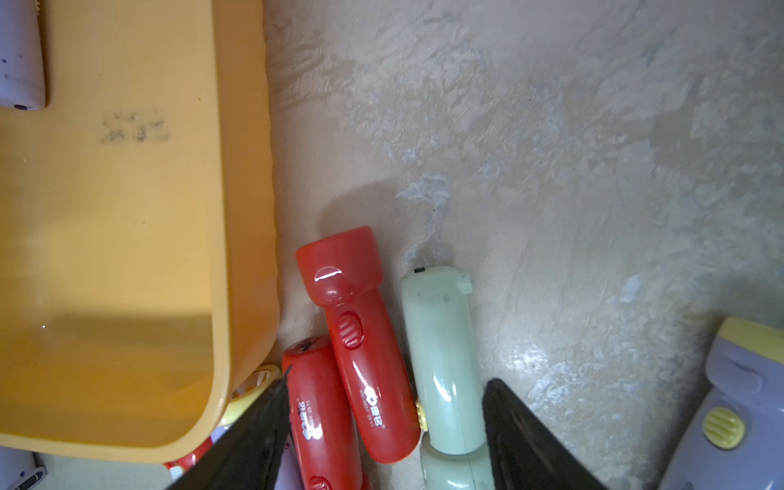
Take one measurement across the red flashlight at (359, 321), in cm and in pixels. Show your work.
Real size ≈ 11.9 cm
Edge pixels: (331, 236), (404, 457)
Size in the image = √((404 - 331)² + (457 - 236)²) = 233 px
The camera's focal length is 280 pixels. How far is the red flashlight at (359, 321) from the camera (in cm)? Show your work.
Depth = focal length × real size / size in the image = 280 × 11.9 / 233 = 14.3 cm
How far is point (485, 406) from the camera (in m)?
0.096
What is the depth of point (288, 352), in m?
0.165
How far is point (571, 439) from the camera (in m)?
0.165
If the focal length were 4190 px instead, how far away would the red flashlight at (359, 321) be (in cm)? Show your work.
Depth = focal length × real size / size in the image = 4190 × 11.9 / 233 = 214.0 cm
